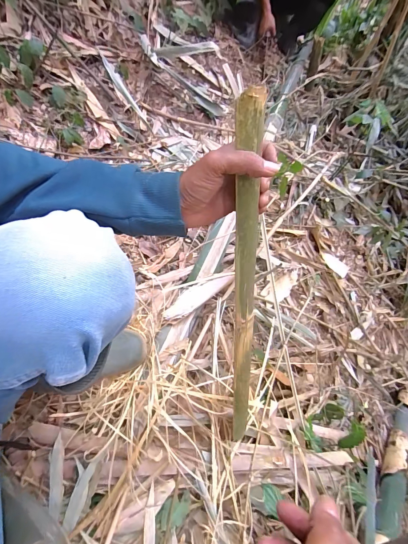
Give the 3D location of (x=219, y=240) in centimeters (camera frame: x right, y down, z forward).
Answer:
(4.4, -8.6, 78.0)

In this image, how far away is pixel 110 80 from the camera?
101.1cm

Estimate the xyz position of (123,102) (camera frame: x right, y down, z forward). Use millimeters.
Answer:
(-290, -614, 1024)

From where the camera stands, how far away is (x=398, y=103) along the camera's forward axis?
153.1 cm

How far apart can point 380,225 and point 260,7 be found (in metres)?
1.254

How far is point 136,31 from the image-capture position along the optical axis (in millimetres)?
1114

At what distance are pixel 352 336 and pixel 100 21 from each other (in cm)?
157.1

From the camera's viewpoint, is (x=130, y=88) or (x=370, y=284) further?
(x=370, y=284)

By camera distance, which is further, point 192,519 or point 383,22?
point 383,22

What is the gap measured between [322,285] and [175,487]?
2.862ft

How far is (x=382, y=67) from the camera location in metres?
1.394

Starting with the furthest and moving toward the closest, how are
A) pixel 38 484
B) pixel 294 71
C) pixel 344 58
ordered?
pixel 344 58
pixel 294 71
pixel 38 484

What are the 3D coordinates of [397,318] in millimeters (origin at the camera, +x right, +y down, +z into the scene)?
(1010, 242, 1477)

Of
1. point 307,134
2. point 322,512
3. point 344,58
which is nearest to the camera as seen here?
point 322,512

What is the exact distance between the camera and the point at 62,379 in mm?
221

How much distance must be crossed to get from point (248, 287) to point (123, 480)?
41.5 cm

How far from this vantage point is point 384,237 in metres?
1.400

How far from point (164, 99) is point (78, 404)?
111.3 cm

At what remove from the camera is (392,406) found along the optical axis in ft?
4.002

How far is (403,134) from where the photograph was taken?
59.94 inches

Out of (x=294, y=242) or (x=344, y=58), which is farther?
(x=344, y=58)

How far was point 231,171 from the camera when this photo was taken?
272 mm

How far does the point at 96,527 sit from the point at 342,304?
41.32 inches
